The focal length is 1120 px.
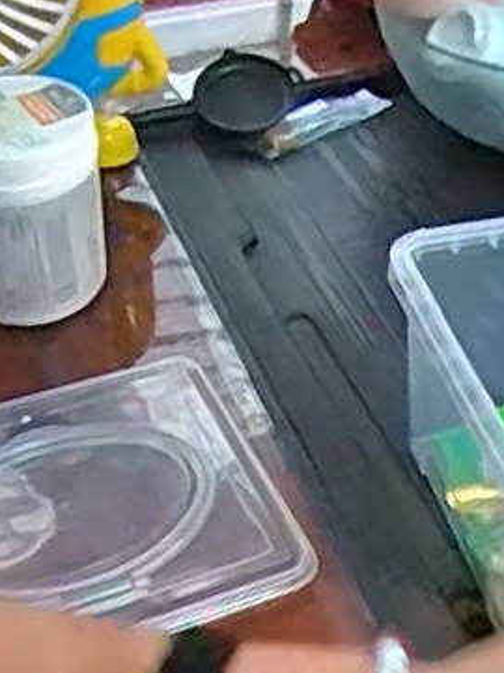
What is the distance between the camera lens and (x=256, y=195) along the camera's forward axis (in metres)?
0.77

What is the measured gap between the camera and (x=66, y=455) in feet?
1.79

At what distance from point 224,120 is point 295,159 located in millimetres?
60

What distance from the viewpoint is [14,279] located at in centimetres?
58.2

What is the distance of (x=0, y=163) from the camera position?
546 millimetres

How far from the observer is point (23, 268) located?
578 mm

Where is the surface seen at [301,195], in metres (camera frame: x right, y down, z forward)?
(0.033, -0.097, 0.768)

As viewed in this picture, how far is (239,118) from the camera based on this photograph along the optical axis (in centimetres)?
80.8

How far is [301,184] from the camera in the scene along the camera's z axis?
777 millimetres

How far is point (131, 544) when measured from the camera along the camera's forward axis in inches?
19.64

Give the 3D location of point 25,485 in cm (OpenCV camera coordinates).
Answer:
(-10.8, 7.0, 52.9)

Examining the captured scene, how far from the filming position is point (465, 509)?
535 millimetres

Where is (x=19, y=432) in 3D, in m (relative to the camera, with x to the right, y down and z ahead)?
(-0.116, 0.048, 0.553)

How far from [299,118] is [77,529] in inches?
15.80

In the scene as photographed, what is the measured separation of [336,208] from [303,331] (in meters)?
0.13
